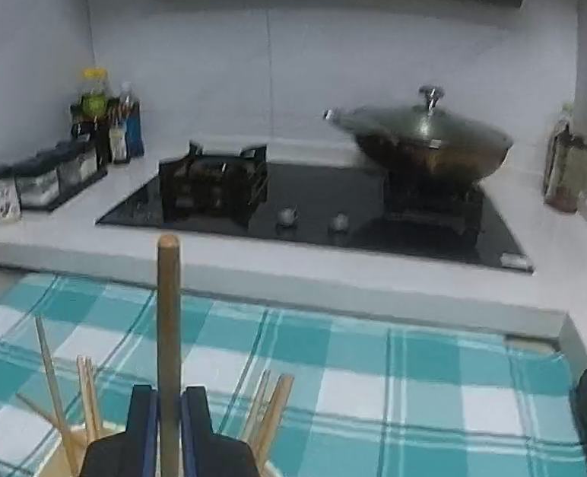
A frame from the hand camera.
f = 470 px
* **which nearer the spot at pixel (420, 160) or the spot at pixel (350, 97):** the spot at pixel (420, 160)
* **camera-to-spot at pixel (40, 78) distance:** 89.8 cm
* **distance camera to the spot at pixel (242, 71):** 109.5 cm
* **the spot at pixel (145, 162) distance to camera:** 110.3 cm
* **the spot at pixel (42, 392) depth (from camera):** 46.5 cm
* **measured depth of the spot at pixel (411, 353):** 57.9 cm
